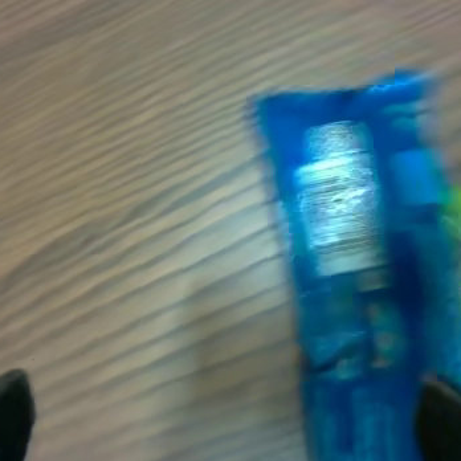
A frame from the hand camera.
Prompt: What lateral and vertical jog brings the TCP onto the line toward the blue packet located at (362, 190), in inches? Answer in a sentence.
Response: Move 1.7 in to the right and 1.2 in up.

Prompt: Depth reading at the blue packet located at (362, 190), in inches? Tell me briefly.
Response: Around 5.1 in.

